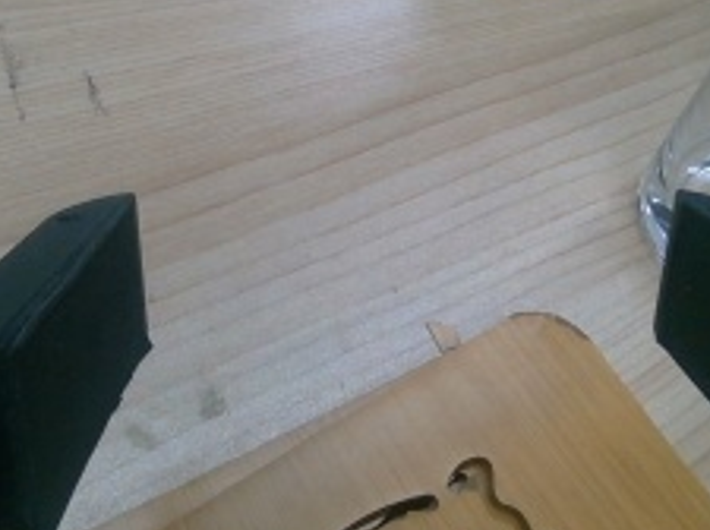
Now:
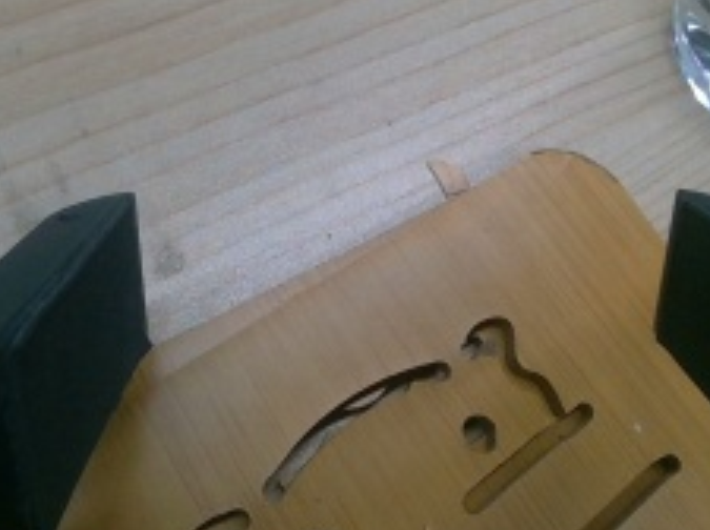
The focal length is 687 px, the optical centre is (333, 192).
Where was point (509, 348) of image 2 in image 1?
[489, 484]
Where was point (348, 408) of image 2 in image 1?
out of view
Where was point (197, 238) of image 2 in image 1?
[235, 385]
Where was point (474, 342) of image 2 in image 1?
[460, 478]
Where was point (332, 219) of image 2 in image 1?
[345, 370]
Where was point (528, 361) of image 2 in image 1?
[505, 496]
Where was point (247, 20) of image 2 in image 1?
[281, 205]
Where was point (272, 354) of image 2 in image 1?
[291, 485]
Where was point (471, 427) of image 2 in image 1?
out of view
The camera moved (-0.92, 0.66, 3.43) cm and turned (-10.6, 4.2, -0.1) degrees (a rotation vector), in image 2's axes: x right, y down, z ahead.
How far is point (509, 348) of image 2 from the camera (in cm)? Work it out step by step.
Match in image 1: (489, 484)
Lens distortion: small
Without the rotation = (489, 484) rotated by (10.6, -4.2, 0.1) degrees = (429, 341)
Shift in x = 429 - 509 = -80 px
Pixels from centre = 429 - 333 = 96 px
Depth = (focal length * move right - pixels from centre * move ahead) / shift = (687 * (-0.92) - 96 * 3.43) / (-80) = (-632.04 - 329.28) / (-80) = -961.32 / (-80) = 12.0 cm
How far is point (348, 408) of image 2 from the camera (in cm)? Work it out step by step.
Match in image 1: out of view, so can't triangulate
Estimated depth: about 11.4 cm
